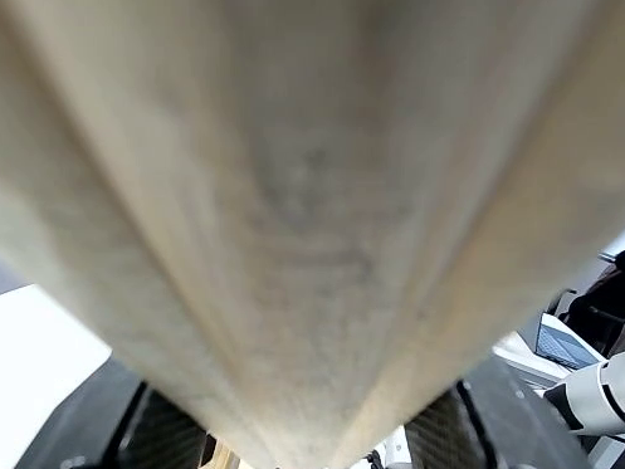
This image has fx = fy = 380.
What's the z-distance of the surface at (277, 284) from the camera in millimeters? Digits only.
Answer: 45
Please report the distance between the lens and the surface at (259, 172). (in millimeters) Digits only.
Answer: 37
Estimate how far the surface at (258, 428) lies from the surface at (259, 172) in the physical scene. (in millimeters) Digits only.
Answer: 55
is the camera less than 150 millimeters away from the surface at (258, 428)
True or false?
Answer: true
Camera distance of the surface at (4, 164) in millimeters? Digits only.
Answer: 38
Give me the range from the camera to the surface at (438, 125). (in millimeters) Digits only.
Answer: 36
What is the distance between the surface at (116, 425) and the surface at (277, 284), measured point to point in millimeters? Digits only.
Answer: 35
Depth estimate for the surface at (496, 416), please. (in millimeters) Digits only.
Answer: 55
